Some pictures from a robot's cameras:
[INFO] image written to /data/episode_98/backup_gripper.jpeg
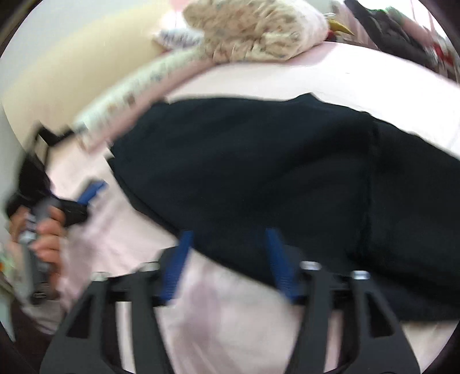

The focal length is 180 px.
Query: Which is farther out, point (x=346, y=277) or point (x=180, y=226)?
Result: point (x=180, y=226)
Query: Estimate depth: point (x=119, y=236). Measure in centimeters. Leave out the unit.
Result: 19.3
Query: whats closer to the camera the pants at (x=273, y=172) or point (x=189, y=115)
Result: pants at (x=273, y=172)
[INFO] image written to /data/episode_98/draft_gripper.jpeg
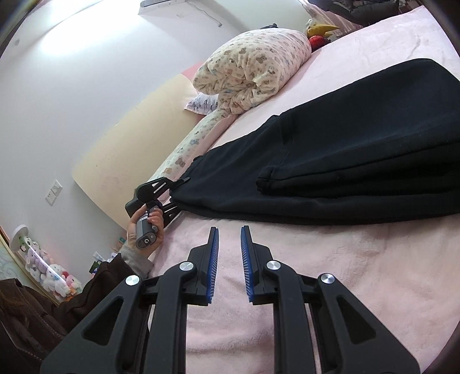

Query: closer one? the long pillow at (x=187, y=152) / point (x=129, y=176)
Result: long pillow at (x=187, y=152)
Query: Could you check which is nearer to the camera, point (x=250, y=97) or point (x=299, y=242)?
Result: point (x=299, y=242)
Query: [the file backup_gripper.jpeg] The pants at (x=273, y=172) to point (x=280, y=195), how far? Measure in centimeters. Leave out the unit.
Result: 2.8
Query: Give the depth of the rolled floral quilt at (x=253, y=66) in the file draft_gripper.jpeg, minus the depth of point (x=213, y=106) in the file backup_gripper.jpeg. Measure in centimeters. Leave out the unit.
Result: 32.9
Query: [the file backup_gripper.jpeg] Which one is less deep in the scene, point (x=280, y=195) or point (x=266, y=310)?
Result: point (x=266, y=310)
